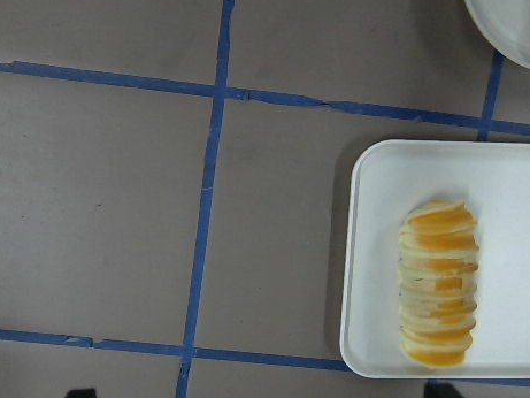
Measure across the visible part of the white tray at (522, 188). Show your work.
Physical size ≈ 22.5 cm
Edges: (461, 143), (461, 376)
Apparent size = 376 − 143 = 233 px
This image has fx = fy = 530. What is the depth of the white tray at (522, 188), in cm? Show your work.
Distance = focal length × physical size / apparent size = 530 × 22.5 / 233 = 51.2 cm
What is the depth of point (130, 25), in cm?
44.6
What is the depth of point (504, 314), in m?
0.51
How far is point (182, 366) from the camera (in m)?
0.50
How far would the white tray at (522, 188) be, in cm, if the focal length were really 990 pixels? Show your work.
Distance = focal length × physical size / apparent size = 990 × 22.5 / 233 = 95.6 cm
